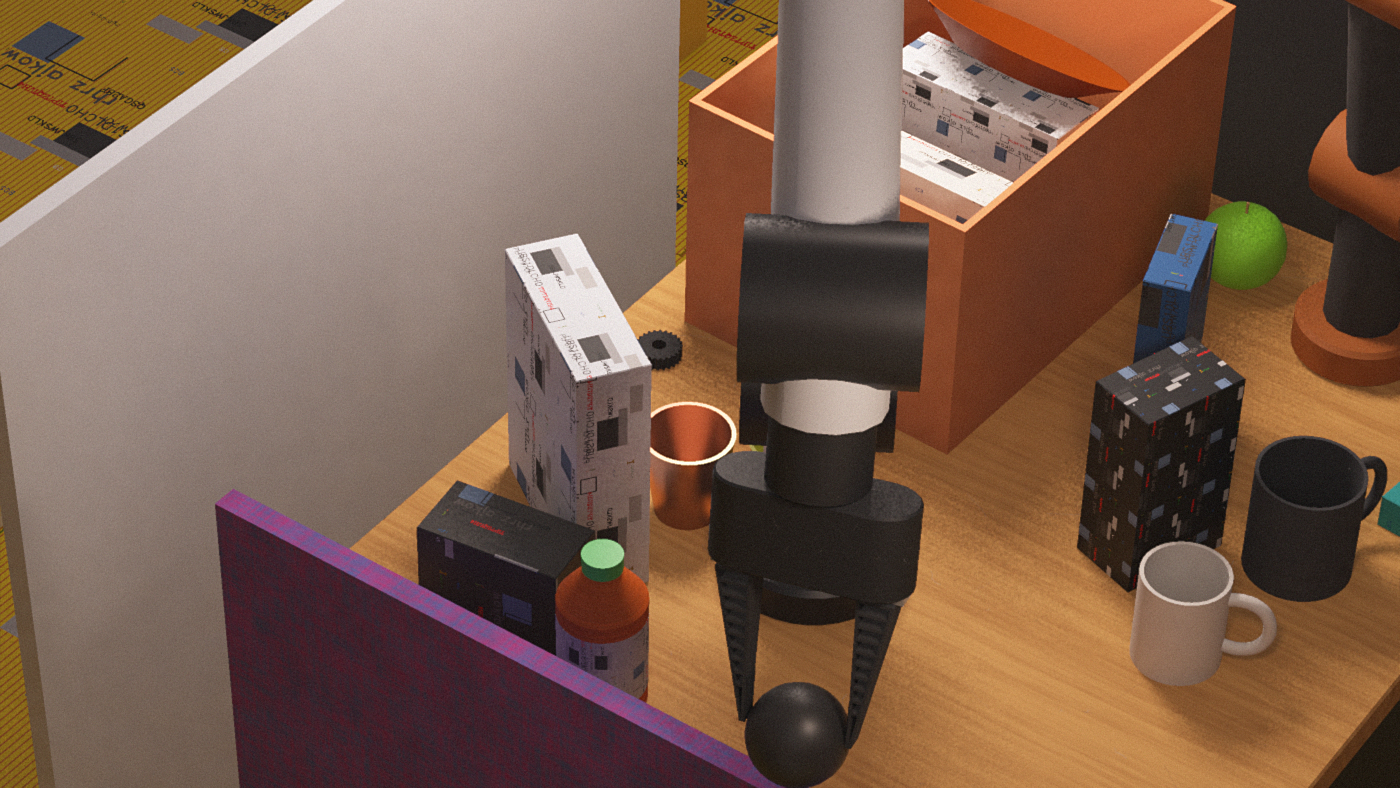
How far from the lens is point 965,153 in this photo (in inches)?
120.05

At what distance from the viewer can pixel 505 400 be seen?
137.91 inches

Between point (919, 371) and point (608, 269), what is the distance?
1.329 m

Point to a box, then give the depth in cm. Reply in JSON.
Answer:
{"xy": [1159, 457], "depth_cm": 275.0}

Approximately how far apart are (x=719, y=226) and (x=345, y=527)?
1.834 ft

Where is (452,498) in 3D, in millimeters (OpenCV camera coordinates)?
(-182, 77, 2770)

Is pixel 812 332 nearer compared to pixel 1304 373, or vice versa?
pixel 812 332

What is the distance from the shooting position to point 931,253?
2.835 meters

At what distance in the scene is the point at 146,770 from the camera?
3230mm

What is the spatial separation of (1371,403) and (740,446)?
50.5 cm

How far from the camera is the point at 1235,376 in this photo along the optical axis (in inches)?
108.72

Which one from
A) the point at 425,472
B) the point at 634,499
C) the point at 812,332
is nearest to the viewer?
the point at 812,332

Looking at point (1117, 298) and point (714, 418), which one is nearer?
point (714, 418)

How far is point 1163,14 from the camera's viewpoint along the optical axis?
307.6 cm

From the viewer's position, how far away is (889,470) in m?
2.927

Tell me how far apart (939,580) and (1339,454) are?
31.3 centimetres

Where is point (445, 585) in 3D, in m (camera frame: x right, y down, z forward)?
(-0.187, 0.140, 2.770)

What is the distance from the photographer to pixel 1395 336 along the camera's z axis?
9.870 ft
